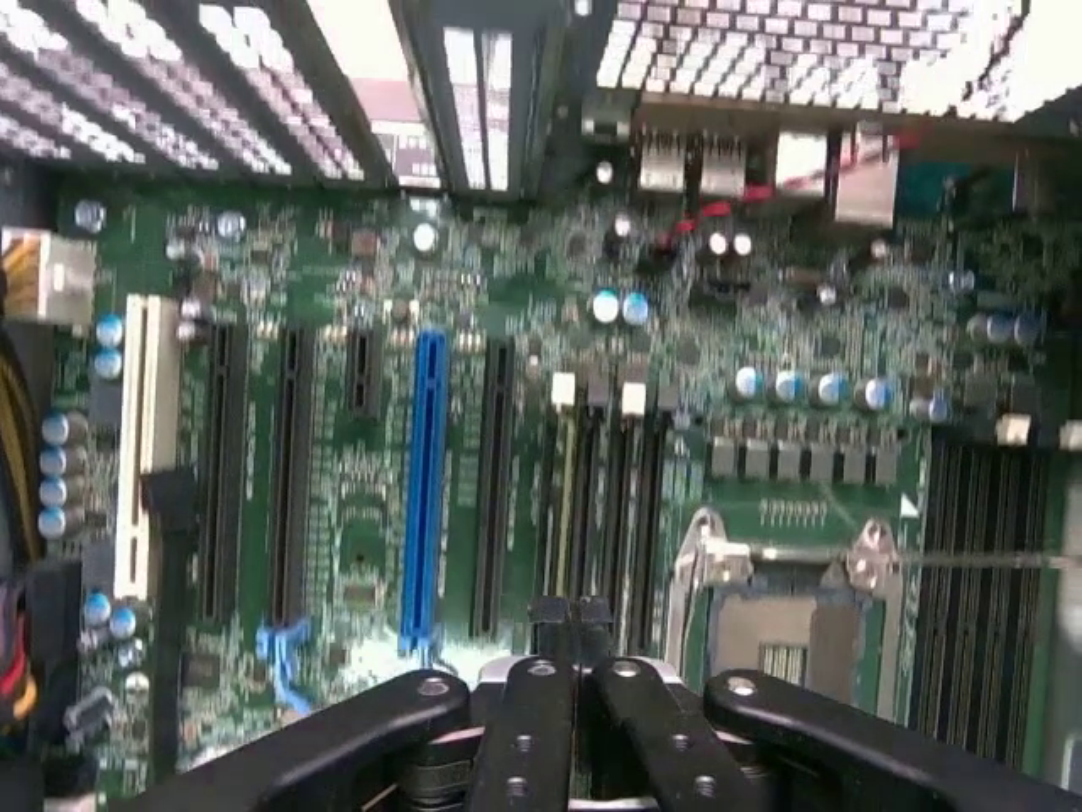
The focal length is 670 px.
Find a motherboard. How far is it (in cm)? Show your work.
Position in the image: (442, 413)
Endpoints: (43, 495), (935, 501)
Span in pixels = √((935 - 43)² + (501 - 495)²) = 892 px
True span ≈ 27.5 cm
Distance from the camera = focal length · true span / span in pixels = 670 · 27.5 / 892 = 20.7 cm
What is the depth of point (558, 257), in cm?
20.6
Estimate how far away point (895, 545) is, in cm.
21.3
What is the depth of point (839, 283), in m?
0.210
